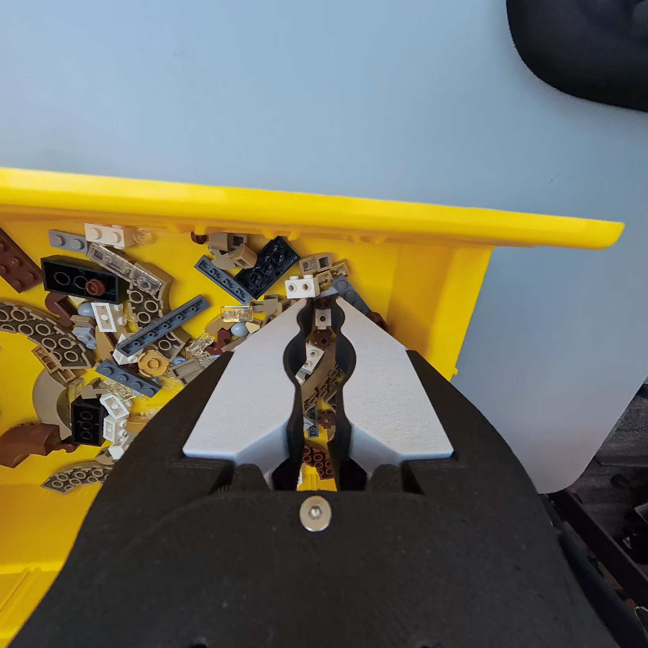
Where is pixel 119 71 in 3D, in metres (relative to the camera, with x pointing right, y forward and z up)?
(-0.083, 0.110, 0.103)

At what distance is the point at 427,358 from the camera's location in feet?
0.406

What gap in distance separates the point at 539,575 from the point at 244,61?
179 mm

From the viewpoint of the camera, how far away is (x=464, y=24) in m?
0.114

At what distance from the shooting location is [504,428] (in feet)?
0.710

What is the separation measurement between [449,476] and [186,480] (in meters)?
0.057

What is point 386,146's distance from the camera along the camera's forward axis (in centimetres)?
13.0

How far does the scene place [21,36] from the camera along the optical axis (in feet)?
0.340

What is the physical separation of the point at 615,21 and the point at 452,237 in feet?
0.431

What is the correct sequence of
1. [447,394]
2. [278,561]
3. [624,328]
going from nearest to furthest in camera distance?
[278,561], [447,394], [624,328]

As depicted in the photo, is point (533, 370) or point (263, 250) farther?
point (533, 370)

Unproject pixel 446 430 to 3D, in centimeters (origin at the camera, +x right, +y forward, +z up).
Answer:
(3.1, 6.9, -2.7)

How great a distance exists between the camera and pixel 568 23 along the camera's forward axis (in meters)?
0.104

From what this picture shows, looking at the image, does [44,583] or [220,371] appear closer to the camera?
[220,371]

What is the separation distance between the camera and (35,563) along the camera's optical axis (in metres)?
0.156

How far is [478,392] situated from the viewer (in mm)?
199

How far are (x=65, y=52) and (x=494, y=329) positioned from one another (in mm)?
250
